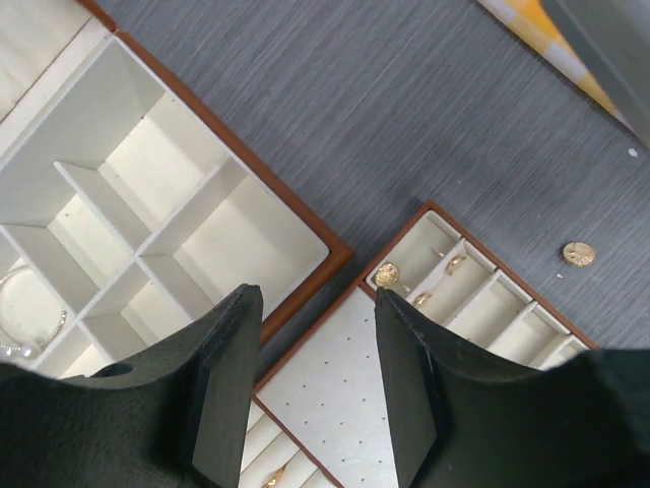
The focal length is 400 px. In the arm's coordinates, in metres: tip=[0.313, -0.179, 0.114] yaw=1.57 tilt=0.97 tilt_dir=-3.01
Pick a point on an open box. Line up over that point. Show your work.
Open box: at (330, 249)
Where the gripper would land: (343, 289)
Offset right in the picture ≈ -0.001 m
Offset up in the picture ≈ 0.020 m
Picture right, in the arm's axes = (cos(yaw), sin(yaw)) = (cos(1.57), sin(1.57)) = (0.001, 1.000)
Picture up, in the arm's axes = (-sin(yaw), cos(yaw)) = (-1.000, 0.001)
Move = offset right × picture right + offset up × picture up = -0.001 × (0.001, 1.000) + 0.020 × (-1.000, 0.001) = (-0.020, -0.001) m
New position = tip + move = (0.313, -0.179) + (-0.020, -0.001) = (0.293, -0.180) m
Length of the move = √((-0.020)² + (-0.001)²) = 0.02002 m
Already lined up (within 0.02 m)? 0.02002 ≥ 0.02, so no
